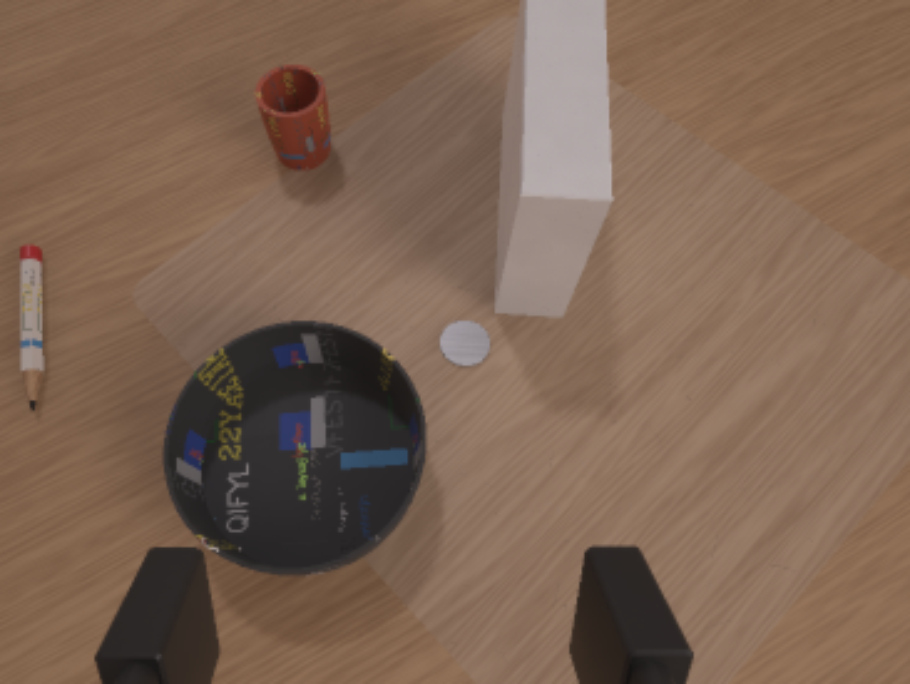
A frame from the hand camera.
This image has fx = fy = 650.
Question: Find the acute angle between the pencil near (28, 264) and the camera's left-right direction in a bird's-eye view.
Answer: 75°

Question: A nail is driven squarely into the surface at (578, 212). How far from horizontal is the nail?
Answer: 0°

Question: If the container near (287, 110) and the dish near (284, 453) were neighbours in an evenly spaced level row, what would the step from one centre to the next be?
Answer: 19 cm

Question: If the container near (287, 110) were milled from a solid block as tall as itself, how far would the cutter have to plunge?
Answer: 4 cm

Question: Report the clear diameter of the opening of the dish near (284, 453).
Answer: 11 cm

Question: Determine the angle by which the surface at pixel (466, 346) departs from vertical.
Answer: 90°

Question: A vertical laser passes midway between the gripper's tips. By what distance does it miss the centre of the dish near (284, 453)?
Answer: 9 cm

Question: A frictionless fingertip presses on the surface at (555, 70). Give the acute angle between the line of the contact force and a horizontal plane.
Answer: 90°

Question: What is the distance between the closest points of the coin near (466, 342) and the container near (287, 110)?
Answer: 13 cm

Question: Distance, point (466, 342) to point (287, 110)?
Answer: 17 cm

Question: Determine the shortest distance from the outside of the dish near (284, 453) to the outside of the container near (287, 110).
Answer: 12 cm

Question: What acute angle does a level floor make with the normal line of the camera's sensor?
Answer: 64°

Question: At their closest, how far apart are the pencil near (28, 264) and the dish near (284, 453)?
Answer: 9 cm

